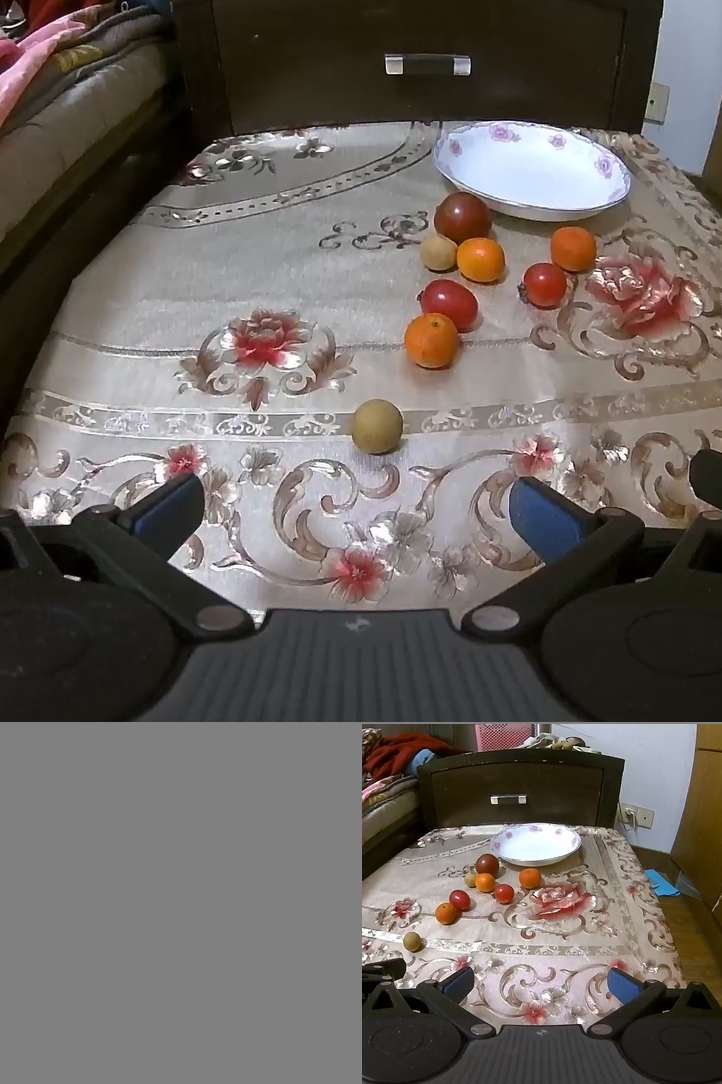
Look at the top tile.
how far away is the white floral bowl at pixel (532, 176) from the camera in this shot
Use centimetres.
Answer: 39.0cm.
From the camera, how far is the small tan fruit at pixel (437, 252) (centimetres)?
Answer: 30.4cm.
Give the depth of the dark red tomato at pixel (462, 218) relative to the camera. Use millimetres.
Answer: 309mm.
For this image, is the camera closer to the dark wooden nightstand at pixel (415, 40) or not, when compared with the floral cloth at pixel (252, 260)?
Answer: No.
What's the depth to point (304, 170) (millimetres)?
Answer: 427mm.
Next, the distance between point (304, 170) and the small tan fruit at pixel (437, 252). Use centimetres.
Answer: 19.7cm.
